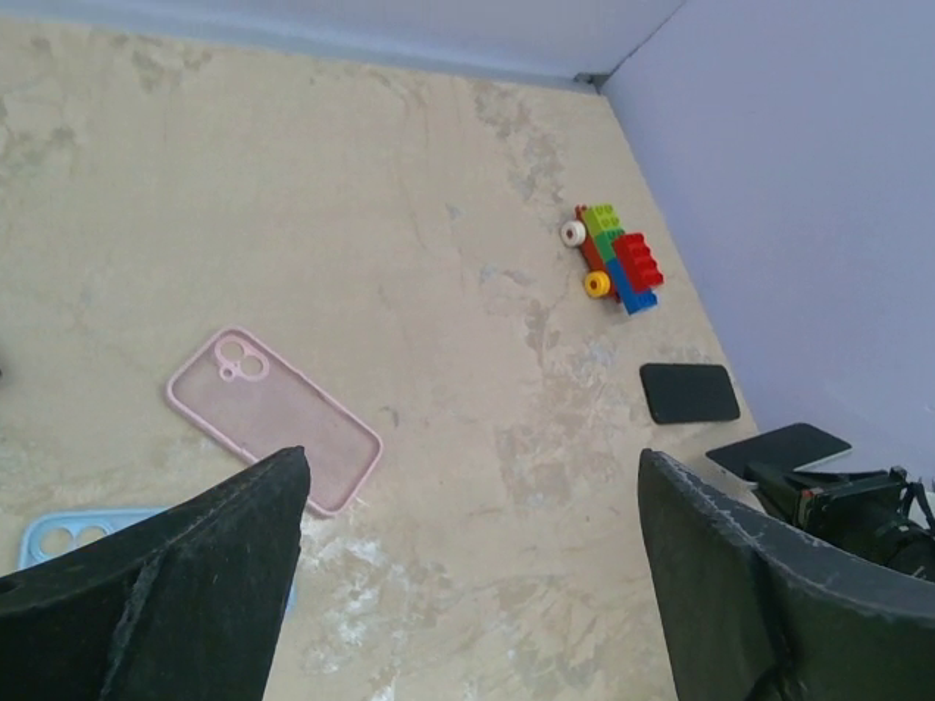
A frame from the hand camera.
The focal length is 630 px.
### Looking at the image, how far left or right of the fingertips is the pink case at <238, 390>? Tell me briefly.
Should be 7.3 inches left.

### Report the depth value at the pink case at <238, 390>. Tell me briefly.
18.1 inches or so.

